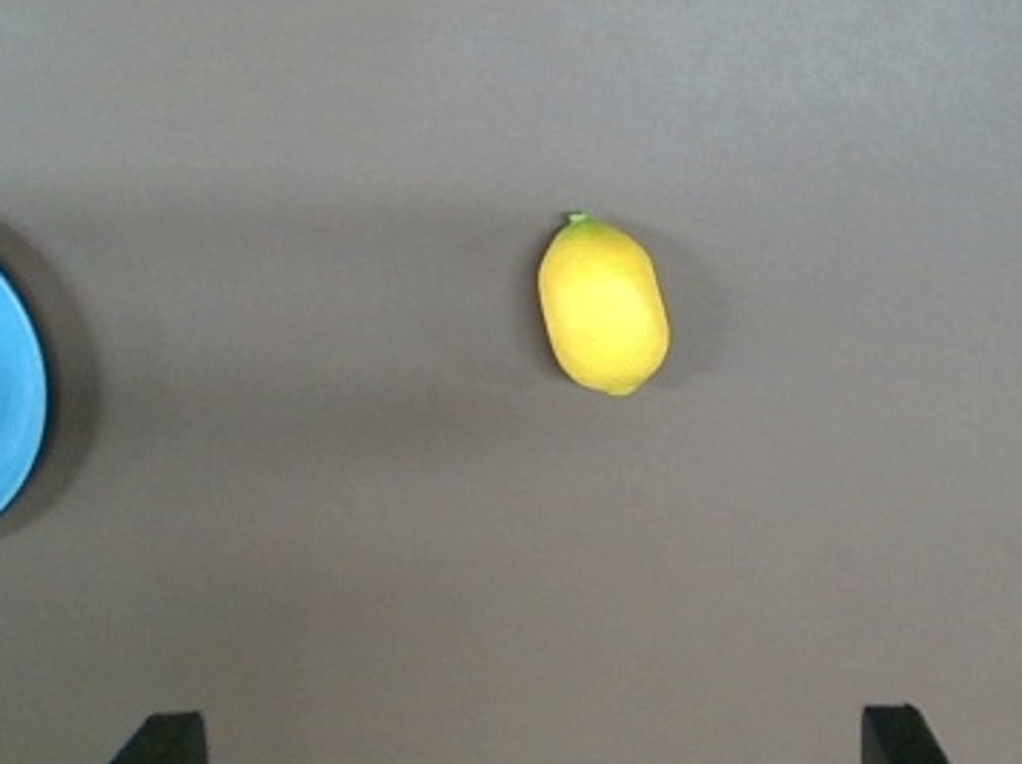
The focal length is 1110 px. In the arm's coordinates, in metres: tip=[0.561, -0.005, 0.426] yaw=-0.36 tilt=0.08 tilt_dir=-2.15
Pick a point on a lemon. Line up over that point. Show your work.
Lemon: at (599, 293)
Spot straight below the gripper: (593, 295)
Offset right in the image: about 0.003 m
Offset up in the image: about 0.001 m
Image right, in the arm's axes = (cos(yaw), sin(yaw)) = (cos(-0.36), sin(-0.36)) = (0.936, -0.352)
Image up, in the arm's axes = (-sin(yaw), cos(yaw)) = (0.352, 0.936)
Move = offset right * image right + offset up * image up = 0.003 * (0.936, -0.352) + 0.001 * (0.352, 0.936) = (0.003, 0.000) m
Target = tip + move = (0.561, -0.005) + (0.003, 0.000) = (0.564, -0.005) m
Distance to move = sqrt(0.003^2 + 0.000^2) = 0.003 m
Lined up already (within 0.02 m)? 0.003 < 0.02, so yes
